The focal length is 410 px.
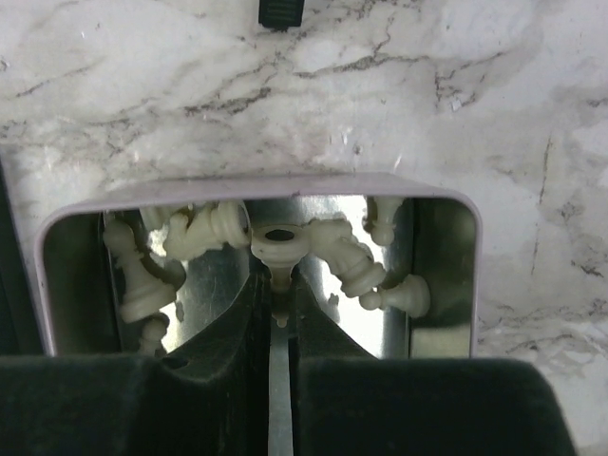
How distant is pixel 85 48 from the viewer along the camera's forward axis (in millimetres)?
134

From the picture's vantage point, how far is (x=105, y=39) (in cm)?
13.5

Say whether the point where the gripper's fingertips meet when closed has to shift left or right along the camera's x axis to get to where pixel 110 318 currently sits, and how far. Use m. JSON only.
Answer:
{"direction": "left", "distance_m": 0.061}

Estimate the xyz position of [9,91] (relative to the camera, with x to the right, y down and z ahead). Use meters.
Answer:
(-0.098, -0.045, 0.134)

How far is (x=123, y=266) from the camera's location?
0.140 meters

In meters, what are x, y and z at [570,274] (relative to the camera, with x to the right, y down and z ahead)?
(0.112, 0.019, 0.173)

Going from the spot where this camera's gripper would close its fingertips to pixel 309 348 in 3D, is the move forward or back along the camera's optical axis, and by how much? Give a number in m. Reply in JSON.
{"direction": "back", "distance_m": 0.068}

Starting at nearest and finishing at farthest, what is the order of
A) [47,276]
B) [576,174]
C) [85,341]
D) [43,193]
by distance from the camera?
[47,276] < [85,341] < [43,193] < [576,174]

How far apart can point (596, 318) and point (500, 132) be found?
95 millimetres

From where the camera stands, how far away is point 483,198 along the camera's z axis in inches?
6.36

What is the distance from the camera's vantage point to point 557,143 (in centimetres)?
16.0

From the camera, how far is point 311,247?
14.7 cm

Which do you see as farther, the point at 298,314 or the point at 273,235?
the point at 273,235

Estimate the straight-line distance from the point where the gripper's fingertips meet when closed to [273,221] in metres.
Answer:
0.023

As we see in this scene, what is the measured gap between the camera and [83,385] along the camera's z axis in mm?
33

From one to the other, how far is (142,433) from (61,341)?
0.300 ft

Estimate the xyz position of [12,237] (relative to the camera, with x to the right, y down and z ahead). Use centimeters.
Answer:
(-10.2, 0.3, 14.1)

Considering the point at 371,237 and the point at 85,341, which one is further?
the point at 371,237

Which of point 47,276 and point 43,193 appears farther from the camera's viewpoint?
point 43,193

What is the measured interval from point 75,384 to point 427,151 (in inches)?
5.69

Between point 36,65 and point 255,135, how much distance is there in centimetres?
7.5

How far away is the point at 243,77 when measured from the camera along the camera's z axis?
0.467 ft

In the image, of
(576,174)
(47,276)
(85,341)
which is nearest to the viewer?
(47,276)

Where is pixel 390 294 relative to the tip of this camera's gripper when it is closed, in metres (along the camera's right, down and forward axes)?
(0.039, 0.004, 0.001)

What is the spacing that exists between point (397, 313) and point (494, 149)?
0.073 meters

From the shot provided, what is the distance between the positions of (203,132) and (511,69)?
115 mm

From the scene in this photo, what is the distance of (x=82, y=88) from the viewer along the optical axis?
0.449 feet
